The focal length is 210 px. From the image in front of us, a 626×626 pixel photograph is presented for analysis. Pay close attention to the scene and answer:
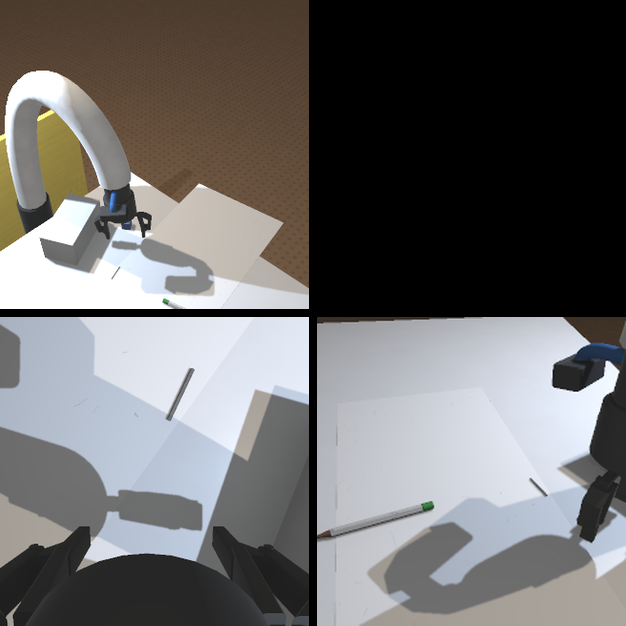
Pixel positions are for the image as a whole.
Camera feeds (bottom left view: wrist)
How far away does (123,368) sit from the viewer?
150 mm

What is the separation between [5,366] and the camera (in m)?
0.155

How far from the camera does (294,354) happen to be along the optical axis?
14.3 cm

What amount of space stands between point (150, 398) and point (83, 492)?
0.088 meters

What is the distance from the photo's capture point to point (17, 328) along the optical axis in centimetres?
15.0

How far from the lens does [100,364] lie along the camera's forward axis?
15.1 cm

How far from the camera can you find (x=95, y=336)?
148mm

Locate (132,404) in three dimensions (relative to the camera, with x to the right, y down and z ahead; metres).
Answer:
(-0.017, -0.049, 0.153)

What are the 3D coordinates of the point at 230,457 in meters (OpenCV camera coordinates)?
(0.055, -0.010, 0.155)

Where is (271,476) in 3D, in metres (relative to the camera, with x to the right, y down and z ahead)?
(0.085, 0.004, 0.155)

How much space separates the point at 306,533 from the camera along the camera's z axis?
132mm

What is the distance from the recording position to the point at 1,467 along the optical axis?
0.165 metres

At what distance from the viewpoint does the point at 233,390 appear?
14.8 cm
